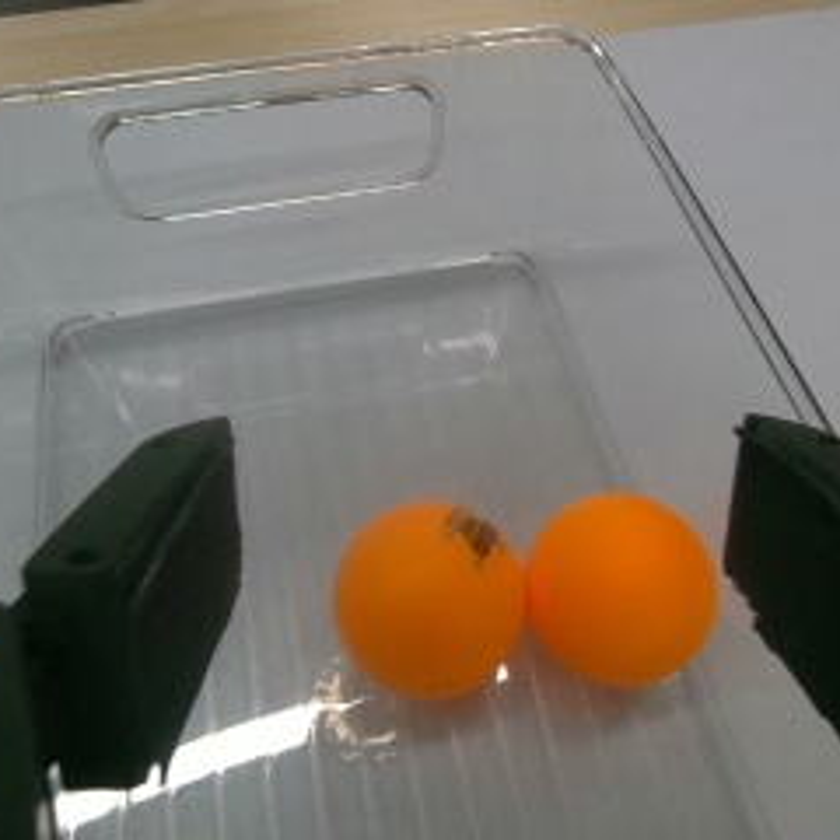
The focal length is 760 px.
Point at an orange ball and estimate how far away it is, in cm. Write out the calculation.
Position in the image: (428, 586)
Opposite edges: (428, 502), (428, 698)
Size in pixels = 698 − 502 = 196 px
True size ≈ 3.9 cm
Depth = focal length × true size / size in pixels = 760 × 3.9 / 196 = 15.1 cm
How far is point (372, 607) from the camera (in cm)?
14.8
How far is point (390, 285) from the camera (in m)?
0.240
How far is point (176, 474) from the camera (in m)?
0.084
